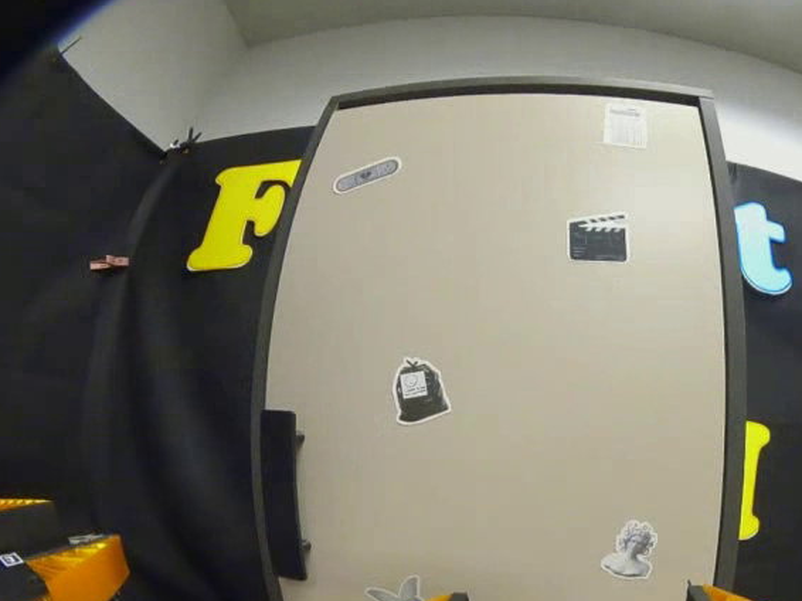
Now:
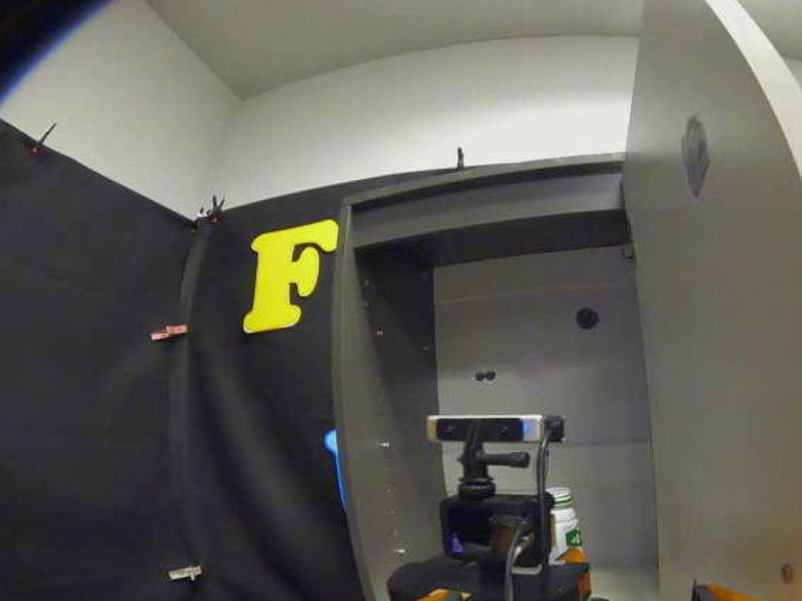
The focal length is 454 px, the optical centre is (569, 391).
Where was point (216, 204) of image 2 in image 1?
[191, 136]
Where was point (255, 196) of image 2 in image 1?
[233, 131]
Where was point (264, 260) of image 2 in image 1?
[225, 194]
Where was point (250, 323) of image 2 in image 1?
[195, 261]
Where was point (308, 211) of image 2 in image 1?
[282, 150]
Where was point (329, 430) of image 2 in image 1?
[254, 390]
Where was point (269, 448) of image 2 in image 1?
[191, 402]
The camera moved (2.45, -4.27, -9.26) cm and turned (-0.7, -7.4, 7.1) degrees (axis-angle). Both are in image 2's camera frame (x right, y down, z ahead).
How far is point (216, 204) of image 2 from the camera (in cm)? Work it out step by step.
Same point in image 1: (191, 136)
Lens distortion: too large to triangulate
Estimated depth ≈ 89.0 cm
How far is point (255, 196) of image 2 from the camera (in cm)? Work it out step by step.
Same point in image 1: (233, 131)
Lens distortion: too large to triangulate
Estimated depth ≈ 93.0 cm
